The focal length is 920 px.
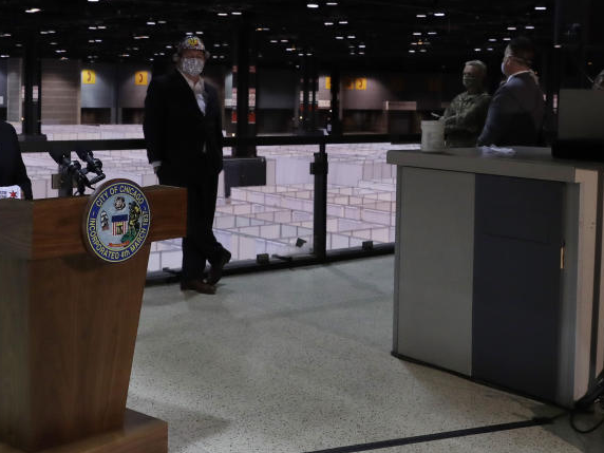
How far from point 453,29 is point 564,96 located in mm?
18901

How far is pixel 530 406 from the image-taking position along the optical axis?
3.61 meters

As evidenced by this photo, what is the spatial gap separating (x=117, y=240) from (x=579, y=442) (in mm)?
1767

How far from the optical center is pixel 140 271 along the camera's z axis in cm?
280

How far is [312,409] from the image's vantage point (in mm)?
3589

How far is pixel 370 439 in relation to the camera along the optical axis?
10.7 ft

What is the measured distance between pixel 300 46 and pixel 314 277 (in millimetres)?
24177

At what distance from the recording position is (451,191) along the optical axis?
12.8 feet

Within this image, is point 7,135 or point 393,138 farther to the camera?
point 393,138

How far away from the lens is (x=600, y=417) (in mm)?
3443

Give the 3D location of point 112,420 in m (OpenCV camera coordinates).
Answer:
(-0.57, 0.59, 2.86)

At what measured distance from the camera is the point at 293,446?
3198 mm

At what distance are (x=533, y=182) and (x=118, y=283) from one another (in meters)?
1.68

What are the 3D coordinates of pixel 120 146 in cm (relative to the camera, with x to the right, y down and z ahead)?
(-108, -48, 563)

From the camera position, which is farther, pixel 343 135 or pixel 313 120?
pixel 313 120

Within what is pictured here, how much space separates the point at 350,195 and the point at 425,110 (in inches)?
1326

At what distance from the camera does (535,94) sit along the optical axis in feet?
17.0

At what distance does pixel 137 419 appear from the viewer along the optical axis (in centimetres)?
297

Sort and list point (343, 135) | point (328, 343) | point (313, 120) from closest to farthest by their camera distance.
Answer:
point (328, 343)
point (343, 135)
point (313, 120)

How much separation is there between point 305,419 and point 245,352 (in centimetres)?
98

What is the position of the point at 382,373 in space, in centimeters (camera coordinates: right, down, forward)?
(36, 65, 406)

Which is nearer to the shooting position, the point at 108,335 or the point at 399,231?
the point at 108,335

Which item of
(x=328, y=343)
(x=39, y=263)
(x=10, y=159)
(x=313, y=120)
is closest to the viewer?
(x=39, y=263)
